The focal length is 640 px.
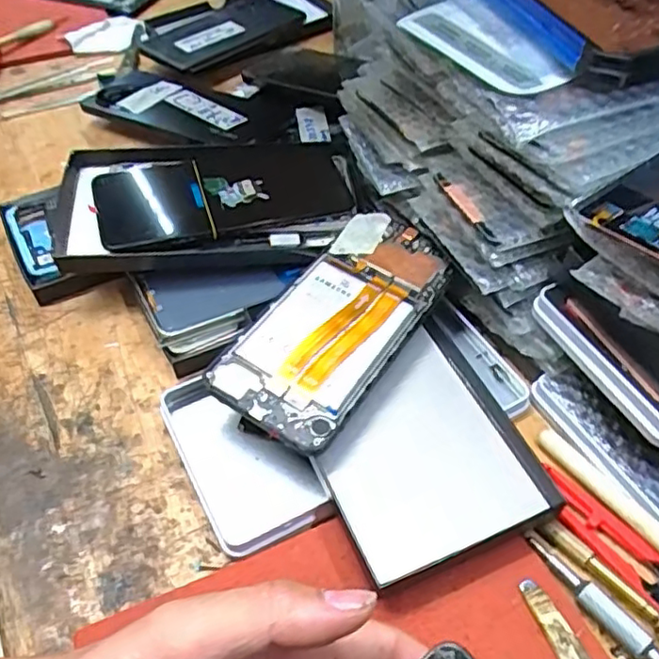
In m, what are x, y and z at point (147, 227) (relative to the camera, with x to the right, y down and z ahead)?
(-0.129, -0.072, 0.455)

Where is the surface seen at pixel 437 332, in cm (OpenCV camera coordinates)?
(6.1, 0.2, 36.1)

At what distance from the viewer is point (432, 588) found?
0.291m

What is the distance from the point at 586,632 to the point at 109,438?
0.251 meters

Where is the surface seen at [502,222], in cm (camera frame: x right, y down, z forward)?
(9.0, -5.6, 33.4)

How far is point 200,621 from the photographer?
7.80 inches

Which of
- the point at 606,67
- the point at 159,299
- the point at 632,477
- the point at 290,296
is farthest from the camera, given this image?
the point at 159,299

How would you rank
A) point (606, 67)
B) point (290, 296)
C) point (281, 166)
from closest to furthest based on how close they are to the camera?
point (606, 67), point (290, 296), point (281, 166)

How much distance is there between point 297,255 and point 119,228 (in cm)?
14.2

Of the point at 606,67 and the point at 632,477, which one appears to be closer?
the point at 606,67

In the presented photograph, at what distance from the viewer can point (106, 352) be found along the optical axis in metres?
0.383

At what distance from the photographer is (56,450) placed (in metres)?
0.340

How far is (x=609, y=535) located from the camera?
30.5 centimetres

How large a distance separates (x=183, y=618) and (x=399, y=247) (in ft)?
0.807

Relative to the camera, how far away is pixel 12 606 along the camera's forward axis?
289 millimetres

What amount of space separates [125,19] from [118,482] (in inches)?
19.99

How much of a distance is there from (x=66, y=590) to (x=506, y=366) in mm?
259

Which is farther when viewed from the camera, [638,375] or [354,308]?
[354,308]

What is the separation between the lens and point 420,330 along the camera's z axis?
0.357 metres

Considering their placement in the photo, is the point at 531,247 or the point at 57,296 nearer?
the point at 531,247

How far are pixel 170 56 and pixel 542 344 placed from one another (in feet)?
1.340

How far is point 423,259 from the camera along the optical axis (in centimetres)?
37.6

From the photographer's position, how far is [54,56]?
590 millimetres
